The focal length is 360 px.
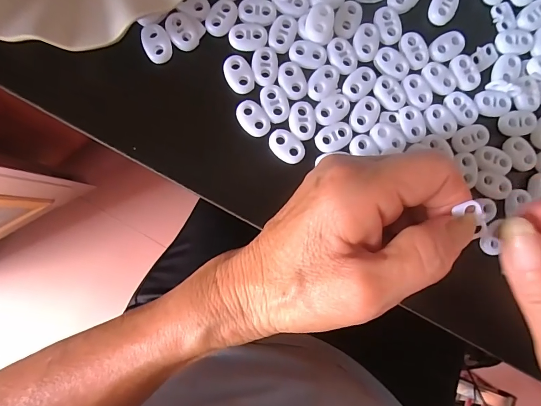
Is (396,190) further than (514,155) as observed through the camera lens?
No

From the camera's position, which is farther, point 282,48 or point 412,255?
point 282,48

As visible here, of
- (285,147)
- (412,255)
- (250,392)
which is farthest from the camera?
(250,392)

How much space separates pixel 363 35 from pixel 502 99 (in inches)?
3.69

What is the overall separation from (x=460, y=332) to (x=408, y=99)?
0.477 feet

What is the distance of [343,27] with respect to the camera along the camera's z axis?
0.717 feet

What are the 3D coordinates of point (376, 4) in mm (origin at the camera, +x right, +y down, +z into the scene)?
(66, -124, 226)

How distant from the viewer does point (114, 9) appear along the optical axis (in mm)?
196

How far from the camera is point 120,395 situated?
17.8cm

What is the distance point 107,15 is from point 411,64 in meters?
0.177

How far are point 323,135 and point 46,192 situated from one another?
0.713 m

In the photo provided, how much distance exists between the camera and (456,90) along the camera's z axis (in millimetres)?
223

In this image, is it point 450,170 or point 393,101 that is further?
point 393,101

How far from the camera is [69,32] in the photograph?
0.193m

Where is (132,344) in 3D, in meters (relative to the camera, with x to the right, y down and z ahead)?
(-0.067, 0.069, 0.175)

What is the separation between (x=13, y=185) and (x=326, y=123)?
2.049 feet

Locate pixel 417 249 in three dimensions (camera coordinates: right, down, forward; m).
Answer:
(0.057, 0.018, 0.141)

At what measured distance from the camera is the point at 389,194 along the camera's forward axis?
5.55 inches

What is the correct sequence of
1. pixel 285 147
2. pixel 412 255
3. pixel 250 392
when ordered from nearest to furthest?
pixel 412 255
pixel 285 147
pixel 250 392

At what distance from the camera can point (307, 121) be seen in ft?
0.700

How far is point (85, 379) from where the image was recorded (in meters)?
0.175

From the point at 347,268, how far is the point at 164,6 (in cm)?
16.8

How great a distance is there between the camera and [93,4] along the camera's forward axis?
20.1 centimetres
